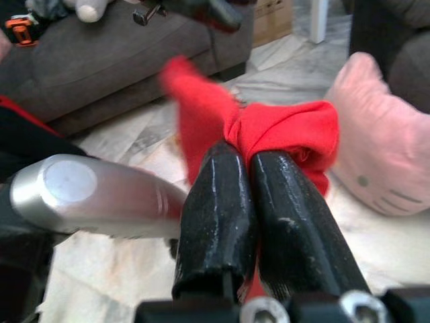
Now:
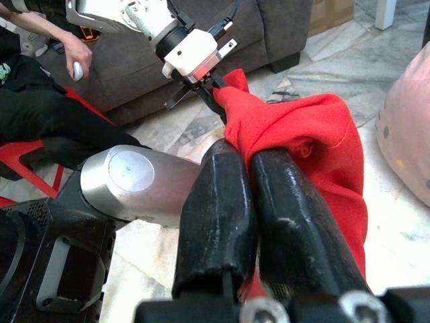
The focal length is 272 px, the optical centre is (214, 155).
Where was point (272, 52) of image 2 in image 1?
[220, 61]
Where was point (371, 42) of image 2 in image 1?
[307, 54]
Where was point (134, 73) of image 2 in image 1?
[78, 81]
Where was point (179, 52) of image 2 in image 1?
moved
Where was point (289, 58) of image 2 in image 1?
[236, 67]
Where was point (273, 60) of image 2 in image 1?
[221, 69]
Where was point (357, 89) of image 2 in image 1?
[297, 96]
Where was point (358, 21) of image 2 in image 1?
[296, 35]
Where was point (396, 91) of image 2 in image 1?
[329, 98]
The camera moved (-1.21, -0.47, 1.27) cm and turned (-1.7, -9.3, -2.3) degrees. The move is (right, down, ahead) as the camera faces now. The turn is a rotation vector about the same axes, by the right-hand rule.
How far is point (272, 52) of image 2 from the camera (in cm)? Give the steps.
Match in image 1: (220, 61)
Lens distortion: small
Without the rotation = (220, 61) rotated by (1.7, 9.3, 2.3) degrees = (269, 51)
Disparity in x = 269 − 272 = -3 px, too small to triangulate
Depth by eye ≈ 110.7 cm
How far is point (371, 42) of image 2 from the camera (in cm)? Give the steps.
Match in image 1: (307, 54)
Lens distortion: small
Without the rotation = (307, 54) rotated by (1.7, 9.3, 2.3) degrees = (366, 42)
Disparity in x = 366 − 371 = -5 px, too small to triangulate
Depth by eye ≈ 112.0 cm
